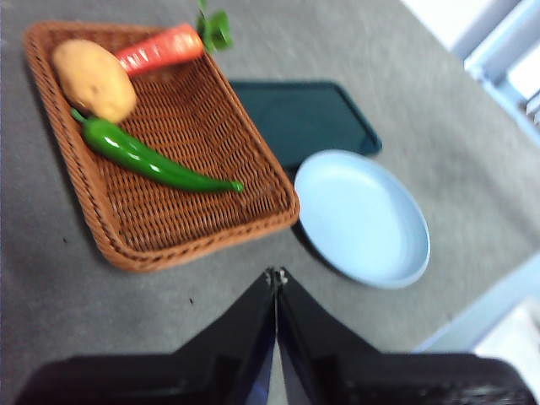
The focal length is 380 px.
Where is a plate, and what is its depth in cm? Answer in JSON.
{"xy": [363, 219], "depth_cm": 49.9}
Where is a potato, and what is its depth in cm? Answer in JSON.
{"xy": [94, 78], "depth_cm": 36.1}
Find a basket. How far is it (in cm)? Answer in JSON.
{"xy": [170, 229], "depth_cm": 37.2}
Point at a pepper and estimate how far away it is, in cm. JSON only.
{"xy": [153, 159], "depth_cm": 37.3}
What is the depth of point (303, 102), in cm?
58.8
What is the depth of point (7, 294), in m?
0.294
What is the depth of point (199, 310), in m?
0.347
